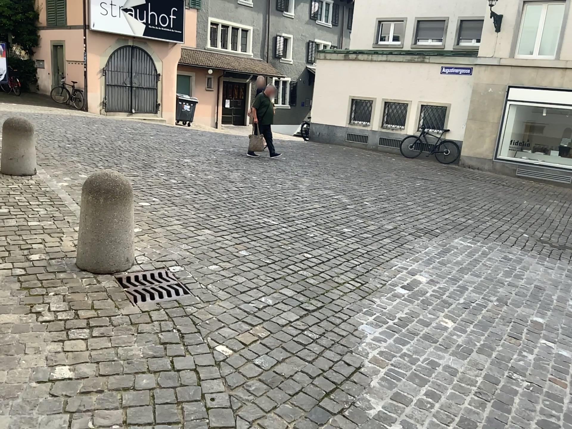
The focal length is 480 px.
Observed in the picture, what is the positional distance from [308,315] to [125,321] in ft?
3.78

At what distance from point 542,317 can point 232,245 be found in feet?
8.77

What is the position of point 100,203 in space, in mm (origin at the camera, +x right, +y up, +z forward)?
(-1231, 78, 3250)

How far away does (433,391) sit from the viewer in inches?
99.0

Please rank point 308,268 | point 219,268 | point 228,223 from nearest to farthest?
point 219,268 < point 308,268 < point 228,223

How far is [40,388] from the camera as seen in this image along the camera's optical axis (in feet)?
6.72

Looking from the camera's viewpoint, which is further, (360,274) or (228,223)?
(228,223)

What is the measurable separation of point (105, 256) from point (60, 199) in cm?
197

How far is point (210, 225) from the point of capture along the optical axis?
478cm

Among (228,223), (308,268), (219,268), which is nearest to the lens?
(219,268)

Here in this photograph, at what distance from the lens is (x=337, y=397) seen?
2.31 meters

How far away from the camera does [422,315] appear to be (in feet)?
11.4

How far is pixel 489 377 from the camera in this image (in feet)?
9.03

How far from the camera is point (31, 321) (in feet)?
8.40

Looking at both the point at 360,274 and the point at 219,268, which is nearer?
the point at 219,268

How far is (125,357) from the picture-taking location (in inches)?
92.2

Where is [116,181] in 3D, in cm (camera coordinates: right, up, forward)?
(-114, 23, 330)

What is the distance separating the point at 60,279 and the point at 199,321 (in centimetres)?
104

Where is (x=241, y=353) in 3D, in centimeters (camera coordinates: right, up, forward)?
(-21, -74, 254)

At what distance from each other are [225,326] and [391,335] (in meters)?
1.07

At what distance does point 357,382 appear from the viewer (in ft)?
8.11

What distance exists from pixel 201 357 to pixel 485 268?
3590 millimetres
